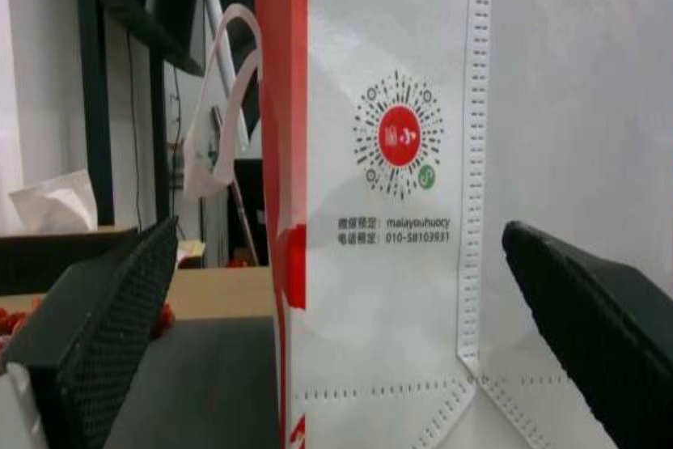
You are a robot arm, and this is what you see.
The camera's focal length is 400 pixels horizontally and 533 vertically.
> So how far away from us is the small red sunburst logo in this picture, in mm? A rough figure will do. Just the number.
176
> What does the small red sunburst logo measure across, in mm? A rough figure will do. Just the number.
39
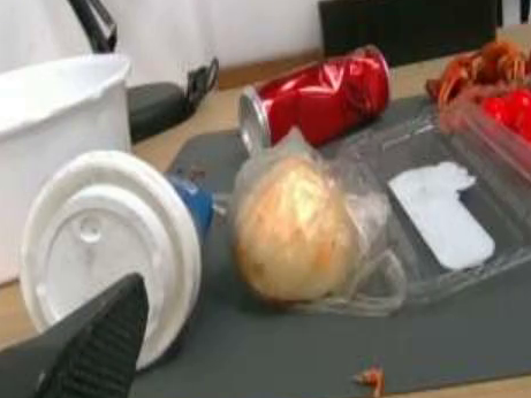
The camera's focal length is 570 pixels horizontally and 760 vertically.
> So how far away from us is the red soda can in this picture, in mm? A rough figure will do. Just the number.
522
> What does the plastic-wrapped bun measure across, in mm? A rough figure will do. Just the number.
69
